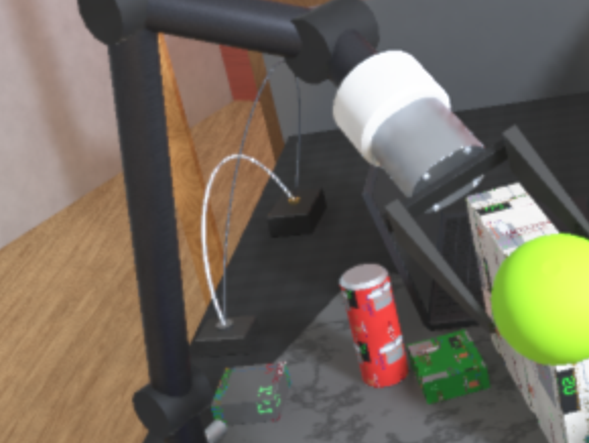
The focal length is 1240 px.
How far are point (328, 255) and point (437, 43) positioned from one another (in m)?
0.53

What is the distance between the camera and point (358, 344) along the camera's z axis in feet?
4.48

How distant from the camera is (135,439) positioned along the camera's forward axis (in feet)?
9.20

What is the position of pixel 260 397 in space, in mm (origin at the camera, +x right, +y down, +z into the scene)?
(-37, 194, 1367)

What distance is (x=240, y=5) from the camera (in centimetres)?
94.8

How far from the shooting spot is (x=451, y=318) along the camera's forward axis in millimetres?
1466

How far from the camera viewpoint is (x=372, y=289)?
132.8 cm

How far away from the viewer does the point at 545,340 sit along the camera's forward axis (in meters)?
0.75

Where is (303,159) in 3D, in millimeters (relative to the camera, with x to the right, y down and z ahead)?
(15, -104, 2084)

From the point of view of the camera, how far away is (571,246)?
2.492 feet

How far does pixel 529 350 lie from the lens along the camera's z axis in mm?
762
